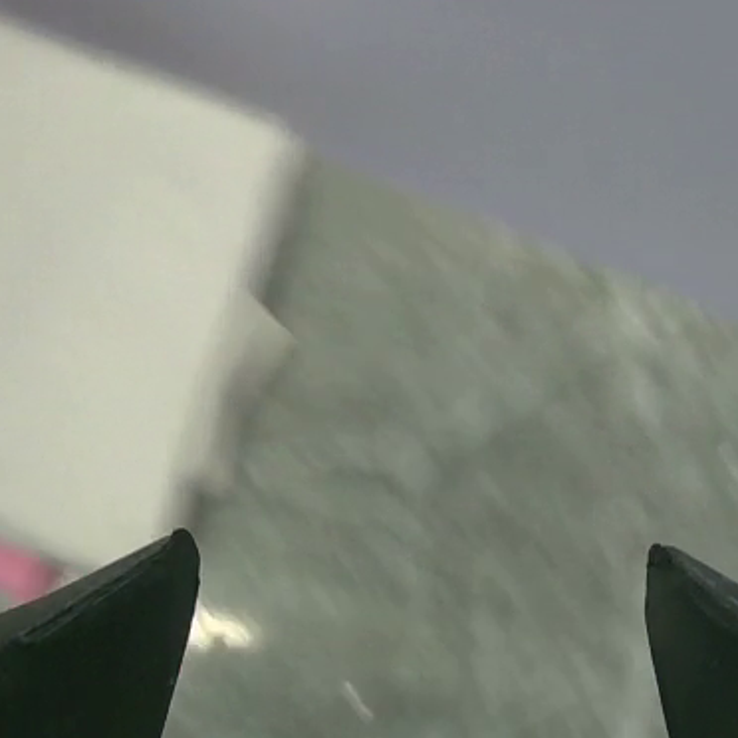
sideways offset the white fabric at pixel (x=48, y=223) vs gripper
Report lengths in cm. A rough figure will do. Number only. Positive means left. 19
Going 13 cm along the direction the fingers point: short of the white fabric still? yes
